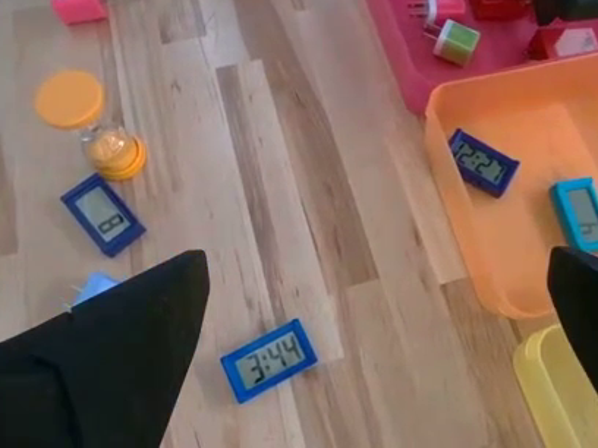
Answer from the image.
From where the picture was taken, the small hourglass at (68, 101) is about 0.315 m away.
In reality, the blue clock at (277, 355) is 0.034 m wide.
At full length, the blue clock at (277, 355) measures close to 0.061 m.
The blue clock at (277, 355) and the red block at (78, 3) differ in depth, and the closer of them is the blue clock.
